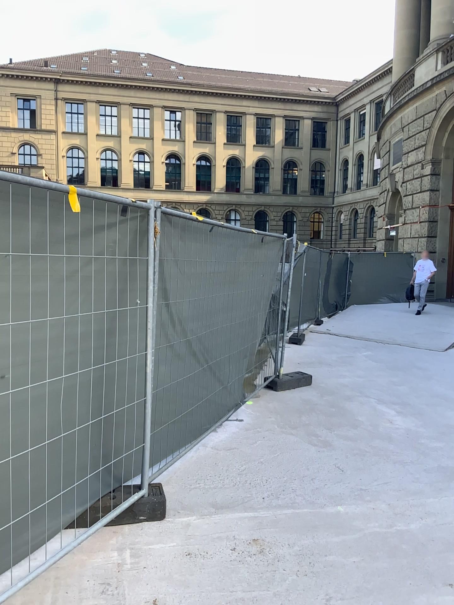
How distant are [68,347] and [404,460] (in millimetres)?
2993

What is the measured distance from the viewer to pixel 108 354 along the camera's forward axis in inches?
124

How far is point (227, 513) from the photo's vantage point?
328cm

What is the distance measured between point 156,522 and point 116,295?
4.68ft

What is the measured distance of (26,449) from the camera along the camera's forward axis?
2576 millimetres

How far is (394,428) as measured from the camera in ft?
16.3

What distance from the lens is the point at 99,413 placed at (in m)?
3.26

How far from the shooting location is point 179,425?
13.8 feet

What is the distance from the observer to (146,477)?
3.43 m

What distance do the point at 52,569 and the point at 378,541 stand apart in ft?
6.10

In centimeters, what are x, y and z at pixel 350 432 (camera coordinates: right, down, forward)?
(118, 130, 482)

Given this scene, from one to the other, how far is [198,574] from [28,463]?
1.07 meters

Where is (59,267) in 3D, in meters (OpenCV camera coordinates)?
(-0.82, -0.14, 2.47)

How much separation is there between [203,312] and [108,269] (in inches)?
69.6

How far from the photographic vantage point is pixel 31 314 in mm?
2312

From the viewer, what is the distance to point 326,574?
8.84ft

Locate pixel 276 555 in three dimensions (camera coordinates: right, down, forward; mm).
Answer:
(284, 1456, 2832)

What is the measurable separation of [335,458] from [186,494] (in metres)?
1.37
